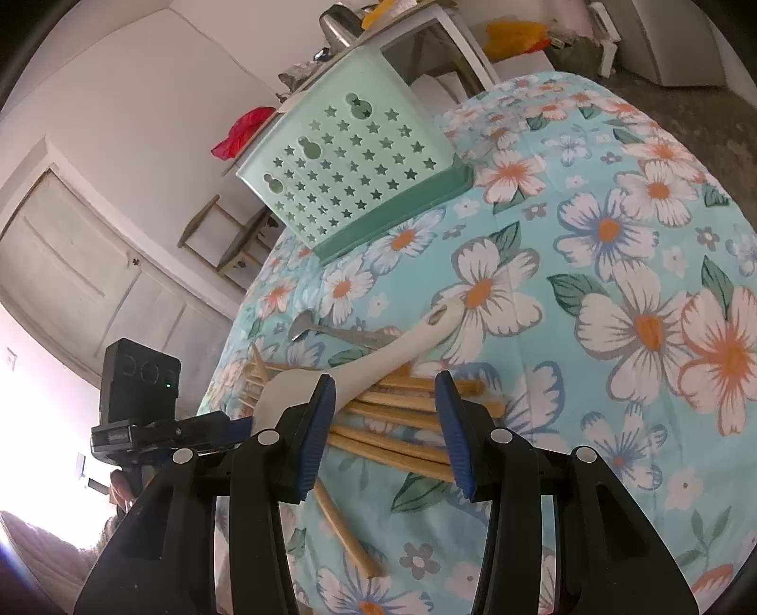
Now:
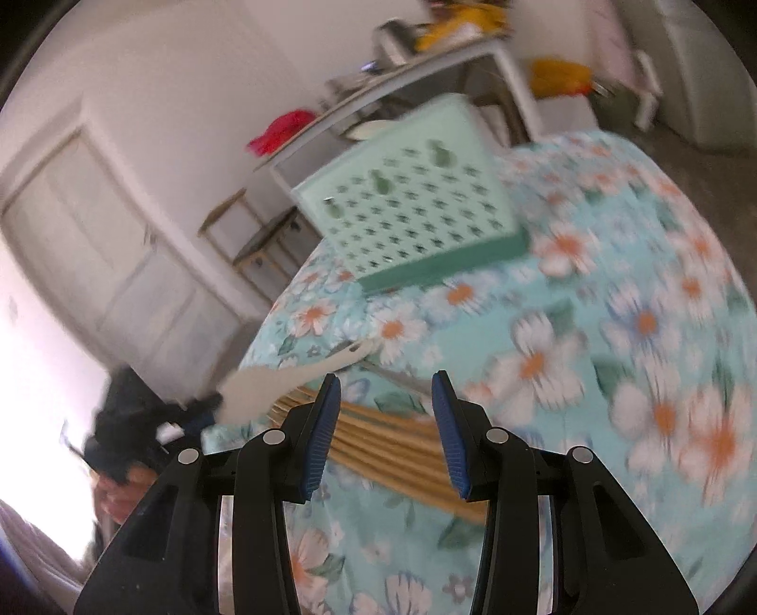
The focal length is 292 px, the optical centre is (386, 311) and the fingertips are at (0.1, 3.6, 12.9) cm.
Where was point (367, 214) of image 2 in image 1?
[305, 181]
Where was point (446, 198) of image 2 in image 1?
[375, 148]
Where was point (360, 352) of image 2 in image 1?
[316, 317]
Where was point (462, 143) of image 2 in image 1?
[379, 90]
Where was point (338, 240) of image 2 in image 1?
[285, 213]
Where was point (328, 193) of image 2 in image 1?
[266, 170]
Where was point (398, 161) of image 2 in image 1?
[322, 123]
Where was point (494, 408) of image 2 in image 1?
[439, 344]
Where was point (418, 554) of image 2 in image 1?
[373, 520]
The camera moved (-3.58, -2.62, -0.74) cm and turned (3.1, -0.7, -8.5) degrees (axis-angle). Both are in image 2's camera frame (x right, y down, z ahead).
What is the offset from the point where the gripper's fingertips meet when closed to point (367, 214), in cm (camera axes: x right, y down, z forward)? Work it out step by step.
Same point in image 1: (305, 181)
Lens distortion: too large to triangulate
Depth ≈ 24.5 cm
Right of the camera ≈ -1.7 cm
Down from the camera ≈ -8.5 cm
Offset = (right, down, depth) - fingertips = (-1.7, -8.5, 24.5) - (0.1, 3.6, 12.9) = (-1.8, -12.1, 11.6) cm
Is that point where the fingertips would close? no
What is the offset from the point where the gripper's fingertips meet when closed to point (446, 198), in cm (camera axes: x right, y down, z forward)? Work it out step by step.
Same point in image 1: (375, 148)
Lens distortion: too large to triangulate
Depth ≈ 21.3 cm
Right of the camera ≈ 4.7 cm
Down from the camera ≈ -8.8 cm
Offset = (right, down, depth) - fingertips = (4.7, -8.8, 21.3) - (0.1, 3.6, 12.9) = (4.6, -12.4, 8.4) cm
Is that point where the fingertips would close? no
